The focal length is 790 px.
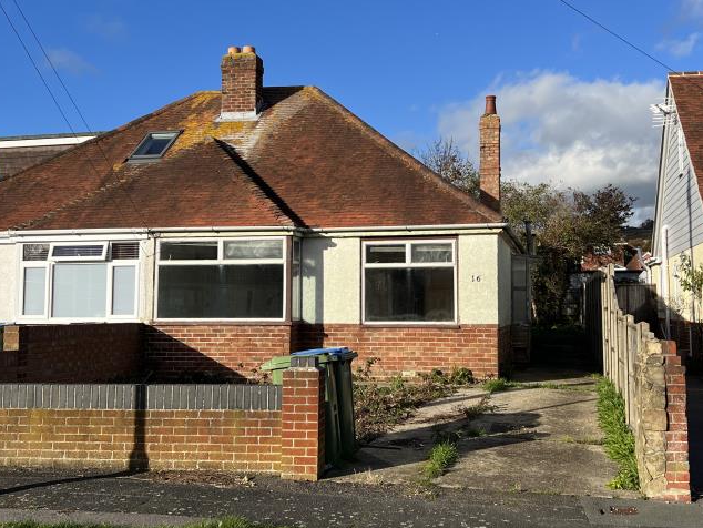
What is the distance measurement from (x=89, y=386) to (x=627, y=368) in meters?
5.97

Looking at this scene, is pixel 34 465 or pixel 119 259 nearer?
pixel 34 465

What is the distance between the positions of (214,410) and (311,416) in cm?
95

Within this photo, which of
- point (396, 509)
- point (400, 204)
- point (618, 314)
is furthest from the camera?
point (400, 204)

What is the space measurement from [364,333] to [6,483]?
8370 millimetres

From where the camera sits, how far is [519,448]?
863 cm

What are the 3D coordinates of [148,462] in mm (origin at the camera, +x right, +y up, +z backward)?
(-1898, -1844, -7565)

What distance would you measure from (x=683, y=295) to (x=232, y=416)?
1272 centimetres

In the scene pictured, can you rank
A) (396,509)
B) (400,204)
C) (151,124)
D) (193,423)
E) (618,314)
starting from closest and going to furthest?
1. (396,509)
2. (193,423)
3. (618,314)
4. (400,204)
5. (151,124)

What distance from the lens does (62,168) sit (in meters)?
19.0

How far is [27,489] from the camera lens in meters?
6.92

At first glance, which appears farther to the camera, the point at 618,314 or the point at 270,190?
the point at 270,190

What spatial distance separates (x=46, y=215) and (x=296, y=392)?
35.4 ft

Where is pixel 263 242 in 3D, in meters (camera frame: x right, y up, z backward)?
(-1.64, 0.41, -14.81)

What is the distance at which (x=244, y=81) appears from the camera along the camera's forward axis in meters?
18.8

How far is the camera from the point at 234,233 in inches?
583

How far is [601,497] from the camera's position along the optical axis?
6.76 metres

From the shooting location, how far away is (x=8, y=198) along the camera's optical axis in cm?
1805

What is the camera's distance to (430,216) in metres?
14.6

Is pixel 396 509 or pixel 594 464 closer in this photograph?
pixel 396 509

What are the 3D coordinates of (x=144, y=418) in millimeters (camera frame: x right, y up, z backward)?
(-1944, -1452, -7607)

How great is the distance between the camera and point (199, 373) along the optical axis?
1478 cm

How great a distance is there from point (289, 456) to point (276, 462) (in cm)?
19
